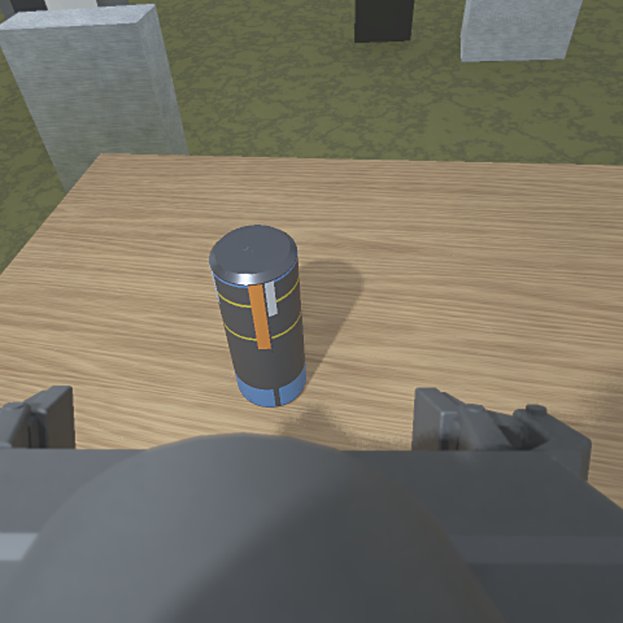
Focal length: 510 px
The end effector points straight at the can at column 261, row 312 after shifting 1.0 cm right and 0.5 cm up.
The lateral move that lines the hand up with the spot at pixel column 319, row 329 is 6.4 cm right.
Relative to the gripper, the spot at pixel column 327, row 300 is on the right.
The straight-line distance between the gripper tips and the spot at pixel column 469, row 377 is 28.4 cm.
